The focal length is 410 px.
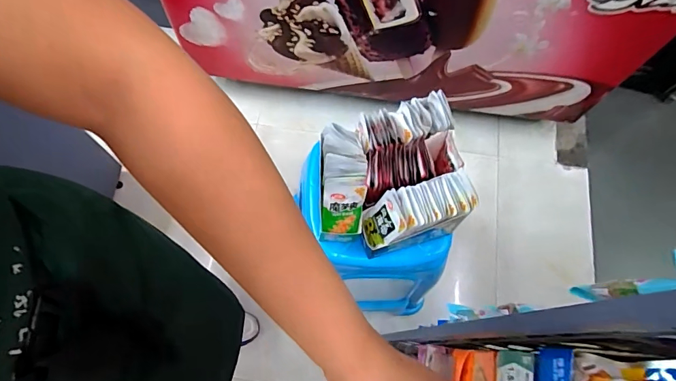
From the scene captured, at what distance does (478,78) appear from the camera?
120.2 cm

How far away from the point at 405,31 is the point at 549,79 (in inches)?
16.54

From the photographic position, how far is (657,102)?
1.507 meters

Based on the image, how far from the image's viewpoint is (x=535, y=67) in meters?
1.130

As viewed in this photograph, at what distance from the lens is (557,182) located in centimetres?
137.5

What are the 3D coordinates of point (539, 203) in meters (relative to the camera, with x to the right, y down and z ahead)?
(0.617, 0.043, 1.335)

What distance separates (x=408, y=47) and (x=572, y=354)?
929 millimetres

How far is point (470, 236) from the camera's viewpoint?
48.28 inches

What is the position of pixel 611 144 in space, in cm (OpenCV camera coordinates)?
(91.4, -15.2, 149.3)

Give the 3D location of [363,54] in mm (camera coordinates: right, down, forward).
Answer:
(67, -378, 1167)

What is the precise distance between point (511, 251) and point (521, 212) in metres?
0.135

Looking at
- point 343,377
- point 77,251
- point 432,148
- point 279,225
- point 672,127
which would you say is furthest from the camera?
point 672,127

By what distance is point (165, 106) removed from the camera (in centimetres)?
19.8

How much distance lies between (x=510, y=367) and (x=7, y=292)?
1.388 feet

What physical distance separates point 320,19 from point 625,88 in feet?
3.728

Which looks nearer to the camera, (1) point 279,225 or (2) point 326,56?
(1) point 279,225

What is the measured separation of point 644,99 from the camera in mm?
1521

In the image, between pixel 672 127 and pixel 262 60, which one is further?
pixel 672 127

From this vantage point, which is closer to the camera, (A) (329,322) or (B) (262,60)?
(A) (329,322)

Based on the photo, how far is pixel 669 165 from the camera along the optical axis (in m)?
1.408

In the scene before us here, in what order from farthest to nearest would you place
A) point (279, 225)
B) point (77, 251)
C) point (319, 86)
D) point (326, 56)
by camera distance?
1. point (319, 86)
2. point (326, 56)
3. point (77, 251)
4. point (279, 225)

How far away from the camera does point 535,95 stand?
1238mm

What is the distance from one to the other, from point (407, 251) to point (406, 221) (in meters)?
0.135
